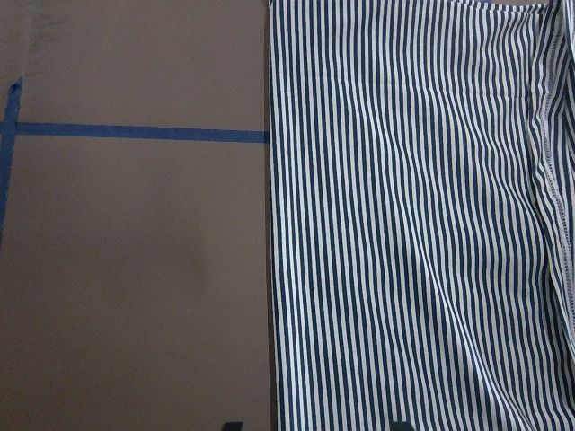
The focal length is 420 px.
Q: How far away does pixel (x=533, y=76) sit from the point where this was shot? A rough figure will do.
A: ~37 centimetres
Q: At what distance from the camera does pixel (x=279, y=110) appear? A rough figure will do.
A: ~34 centimetres
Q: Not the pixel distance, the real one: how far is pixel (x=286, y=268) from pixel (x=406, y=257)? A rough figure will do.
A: ~9 centimetres
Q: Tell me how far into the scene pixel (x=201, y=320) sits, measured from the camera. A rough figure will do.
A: ~31 centimetres
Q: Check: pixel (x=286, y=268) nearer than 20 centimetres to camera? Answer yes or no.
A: no
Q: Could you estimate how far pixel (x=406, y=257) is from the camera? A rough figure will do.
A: ~32 centimetres
